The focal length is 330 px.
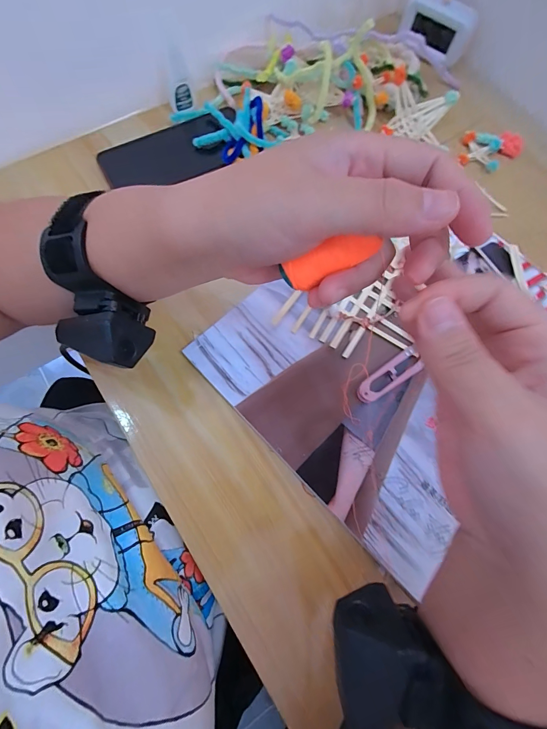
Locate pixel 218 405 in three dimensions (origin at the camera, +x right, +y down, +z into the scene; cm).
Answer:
(-4.8, 3.6, 29.0)

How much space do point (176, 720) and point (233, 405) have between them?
0.604 ft

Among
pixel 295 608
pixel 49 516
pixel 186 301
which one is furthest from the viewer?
pixel 186 301

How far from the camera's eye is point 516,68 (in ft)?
1.804

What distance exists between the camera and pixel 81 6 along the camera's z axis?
262 millimetres

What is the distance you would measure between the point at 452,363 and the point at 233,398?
0.610 feet

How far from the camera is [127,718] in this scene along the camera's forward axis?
0.488 ft

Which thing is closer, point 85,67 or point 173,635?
point 173,635

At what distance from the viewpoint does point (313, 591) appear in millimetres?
247

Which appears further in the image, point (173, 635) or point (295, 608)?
point (295, 608)

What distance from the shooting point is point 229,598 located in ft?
0.830

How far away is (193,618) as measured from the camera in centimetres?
21.5

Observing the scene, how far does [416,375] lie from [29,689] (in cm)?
30.1

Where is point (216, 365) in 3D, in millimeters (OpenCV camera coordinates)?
(-50, 1, 293)

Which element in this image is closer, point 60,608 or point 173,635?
point 60,608

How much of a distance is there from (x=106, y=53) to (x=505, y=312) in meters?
0.420

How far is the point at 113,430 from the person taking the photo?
30.7 cm

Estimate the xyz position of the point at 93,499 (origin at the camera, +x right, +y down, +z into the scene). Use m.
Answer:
(-0.114, 0.085, 0.209)

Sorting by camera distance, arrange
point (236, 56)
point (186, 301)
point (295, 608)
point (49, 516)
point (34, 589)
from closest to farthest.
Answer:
point (34, 589), point (49, 516), point (295, 608), point (186, 301), point (236, 56)

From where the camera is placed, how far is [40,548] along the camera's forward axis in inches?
6.42

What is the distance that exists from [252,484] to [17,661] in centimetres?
16.4

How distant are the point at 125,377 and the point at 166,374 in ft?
0.123

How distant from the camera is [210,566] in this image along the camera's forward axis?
0.848ft
